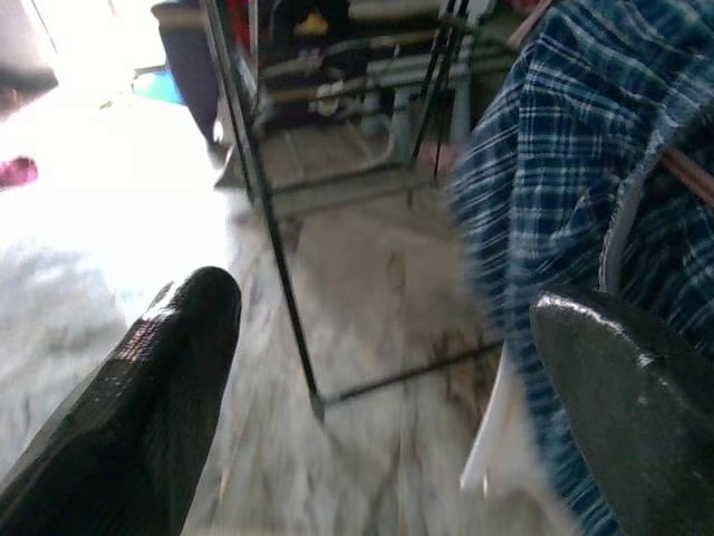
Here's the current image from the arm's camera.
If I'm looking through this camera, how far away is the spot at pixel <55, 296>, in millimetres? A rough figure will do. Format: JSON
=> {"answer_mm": 1115}
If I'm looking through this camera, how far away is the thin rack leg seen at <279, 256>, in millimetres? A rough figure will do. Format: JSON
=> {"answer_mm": 743}
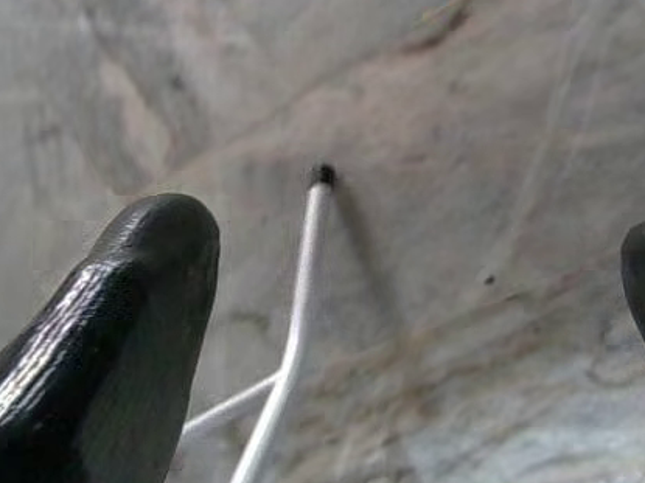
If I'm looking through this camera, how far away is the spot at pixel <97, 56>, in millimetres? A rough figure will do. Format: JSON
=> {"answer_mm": 910}
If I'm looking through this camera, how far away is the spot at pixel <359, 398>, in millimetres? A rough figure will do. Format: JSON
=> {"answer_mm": 768}
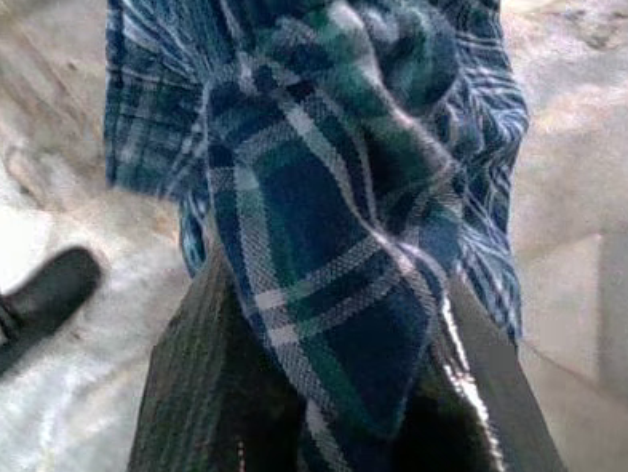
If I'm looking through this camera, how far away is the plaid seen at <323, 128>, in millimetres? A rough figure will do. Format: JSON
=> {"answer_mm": 63}
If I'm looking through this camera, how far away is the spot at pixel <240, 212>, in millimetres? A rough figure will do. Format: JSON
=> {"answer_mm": 63}
